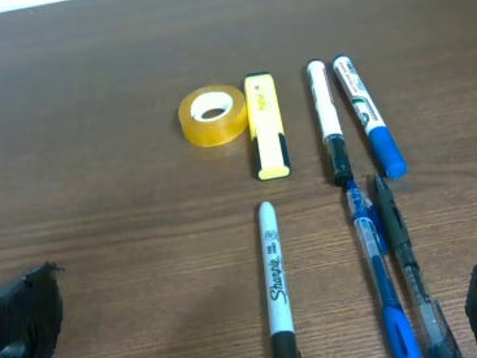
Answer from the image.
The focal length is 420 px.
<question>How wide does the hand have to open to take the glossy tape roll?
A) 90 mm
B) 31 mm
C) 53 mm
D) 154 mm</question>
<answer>C</answer>
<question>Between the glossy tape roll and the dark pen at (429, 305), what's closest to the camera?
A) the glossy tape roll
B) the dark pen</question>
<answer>B</answer>
